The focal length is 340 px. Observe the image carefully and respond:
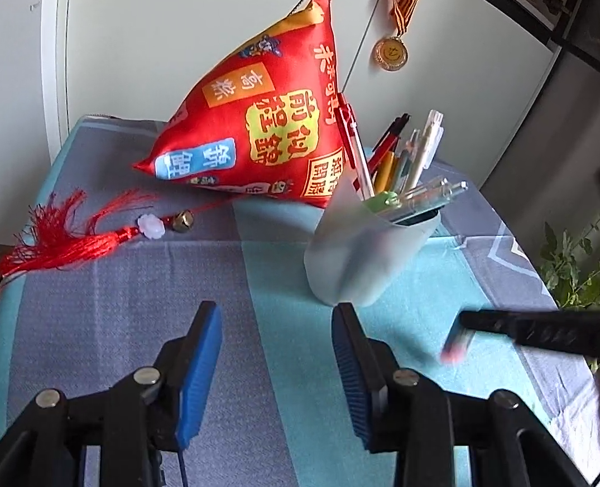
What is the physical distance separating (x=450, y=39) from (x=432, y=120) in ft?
1.659

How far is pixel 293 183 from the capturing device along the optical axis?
0.286 metres

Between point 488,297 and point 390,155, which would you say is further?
point 488,297

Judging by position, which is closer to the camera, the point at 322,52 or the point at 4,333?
the point at 4,333

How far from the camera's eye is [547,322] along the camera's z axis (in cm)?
14.1

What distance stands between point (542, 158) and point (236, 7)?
2.739ft

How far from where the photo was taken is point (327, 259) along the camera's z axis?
241mm

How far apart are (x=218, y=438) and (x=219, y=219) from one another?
0.582 ft

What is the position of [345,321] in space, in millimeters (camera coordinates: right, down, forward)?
(15, 25, 107)

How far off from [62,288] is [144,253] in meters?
0.068

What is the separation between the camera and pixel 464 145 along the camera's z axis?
0.781m

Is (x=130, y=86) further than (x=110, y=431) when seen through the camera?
Yes

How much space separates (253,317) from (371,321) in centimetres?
9.4

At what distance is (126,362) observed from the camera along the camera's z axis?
0.179m

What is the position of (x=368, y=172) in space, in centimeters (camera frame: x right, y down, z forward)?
(4.8, -4.9, 23.3)

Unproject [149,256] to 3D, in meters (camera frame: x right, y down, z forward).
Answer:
(-0.111, 0.010, 0.235)

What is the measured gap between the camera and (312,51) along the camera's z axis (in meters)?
0.238

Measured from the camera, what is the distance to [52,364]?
0.511ft

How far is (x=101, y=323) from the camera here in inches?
7.41

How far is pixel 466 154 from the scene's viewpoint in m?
0.806

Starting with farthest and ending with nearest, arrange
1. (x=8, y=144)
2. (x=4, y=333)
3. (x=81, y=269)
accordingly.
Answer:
1. (x=8, y=144)
2. (x=81, y=269)
3. (x=4, y=333)

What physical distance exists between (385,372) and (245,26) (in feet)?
1.842

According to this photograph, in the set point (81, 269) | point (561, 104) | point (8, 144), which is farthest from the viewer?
point (561, 104)
